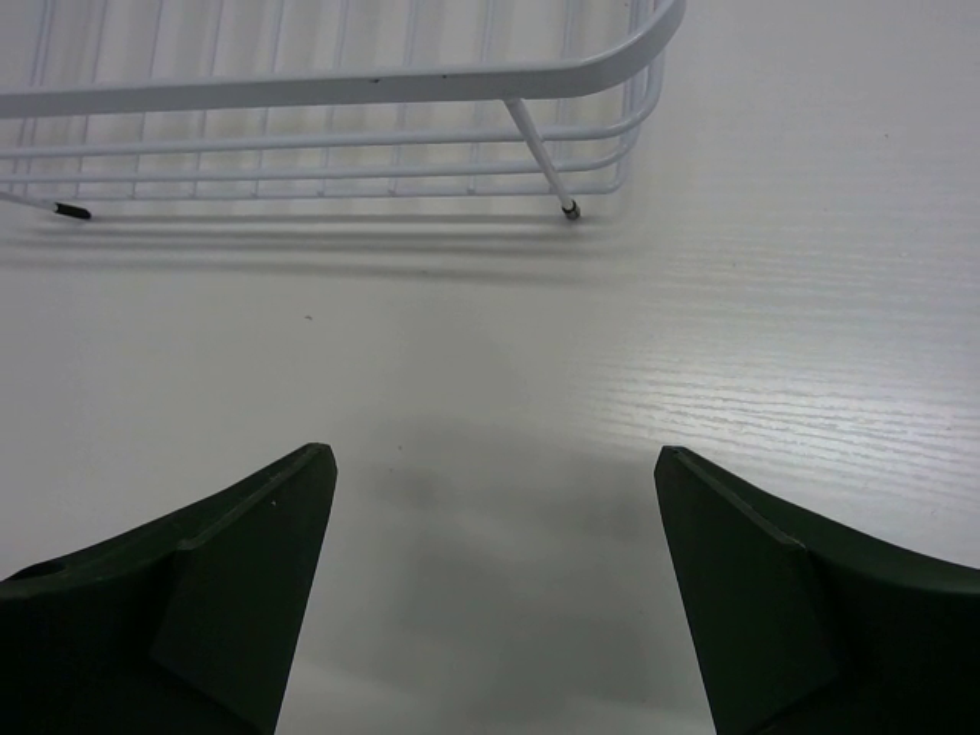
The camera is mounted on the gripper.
Along the gripper's pointing direction, the dish rack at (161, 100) lies ahead of the fingertips by 5.3 centimeters.
To center on the dish rack, the arm must translate left.
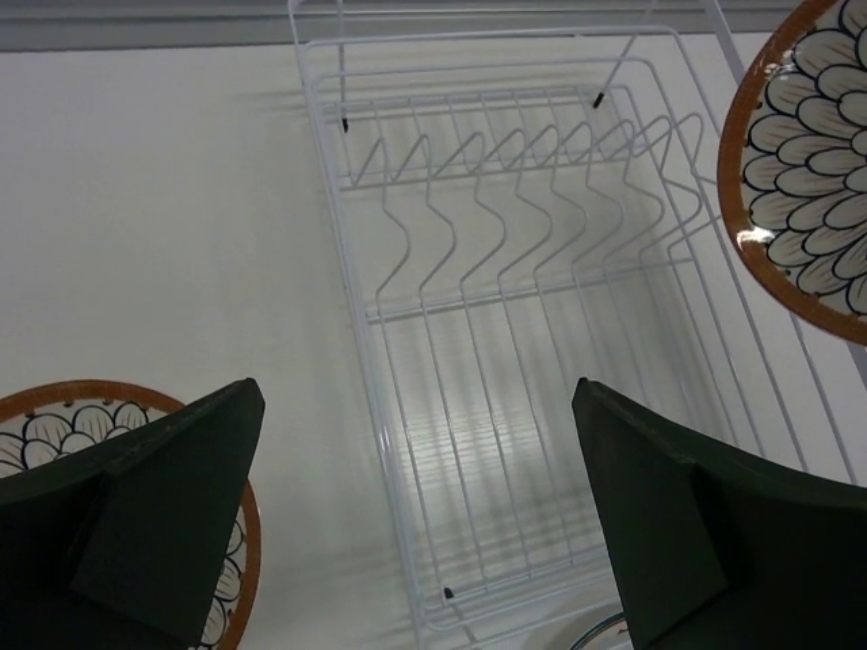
Along the gripper's pointing direction, the plate at (52, 420) lies ahead of the fingertips by 7.8 centimeters.
To center on the plate at (52, 420), the arm must translate left.
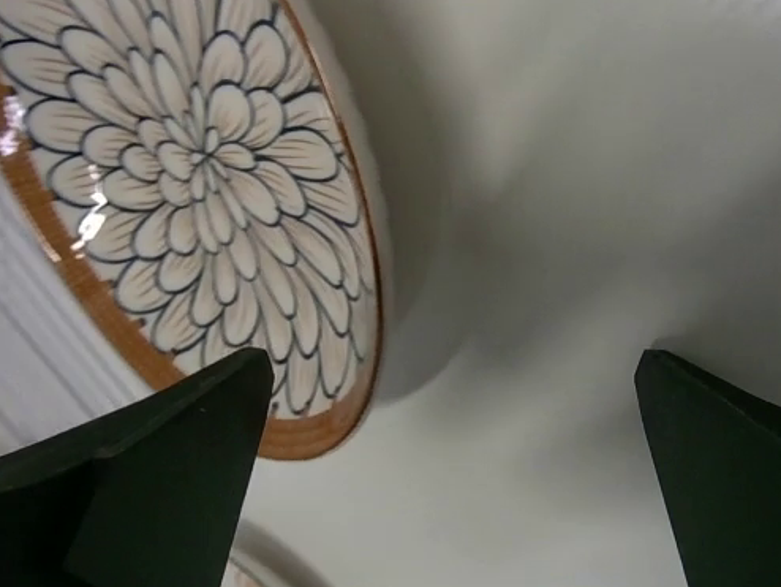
Along the gripper's pointing direction, the plate at (190, 174) lies ahead of the fingertips by 9.2 centimeters.
To center on the plate at (190, 174), the arm must translate left.
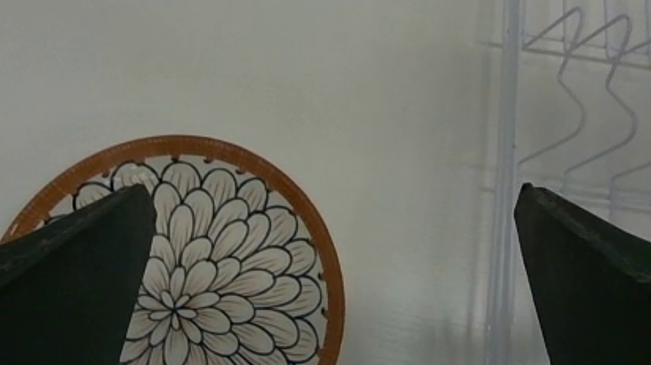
Along the gripper's pointing direction, the plate at (229, 359) lies ahead of the fingertips by 4.5 centimeters.
To center on the plate at (229, 359), the arm must translate left.
